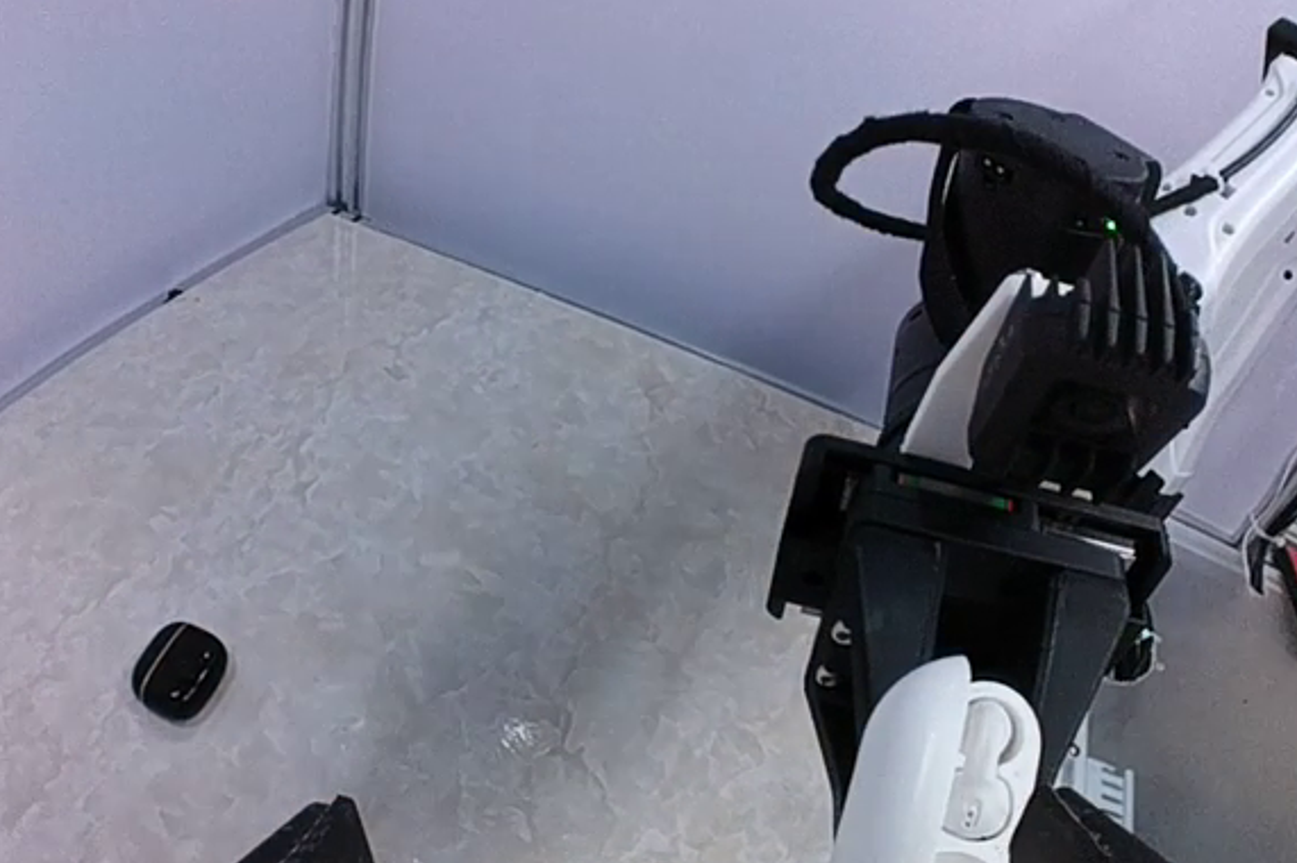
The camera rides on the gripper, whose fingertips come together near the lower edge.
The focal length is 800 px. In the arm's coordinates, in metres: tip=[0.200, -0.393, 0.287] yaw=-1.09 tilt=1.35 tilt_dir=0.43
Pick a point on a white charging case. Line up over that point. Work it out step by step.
White charging case: pixel (893, 816)
Going straight down, the gripper lands: below the picture
Gap right in the picture ≈ 0.036 m
Gap up in the picture ≈ 0.012 m
Picture right, in the arm's axes = (cos(yaw), sin(yaw)) = (cos(-1.09), sin(-1.09)) = (0.462, -0.887)
Picture up, in the arm's axes = (-sin(yaw), cos(yaw)) = (0.887, 0.462)
Move = gap right · picture right + gap up · picture up = 0.036 · (0.462, -0.887) + 0.012 · (0.887, 0.462) = (0.027, -0.026) m
Target = tip + move = (0.200, -0.393) + (0.027, -0.026) = (0.227, -0.419) m
Length of the move = √(0.027² + (-0.026)²) = 0.037 m
Already lined up (within 0.02 m)? 0.037 ≥ 0.02, so no
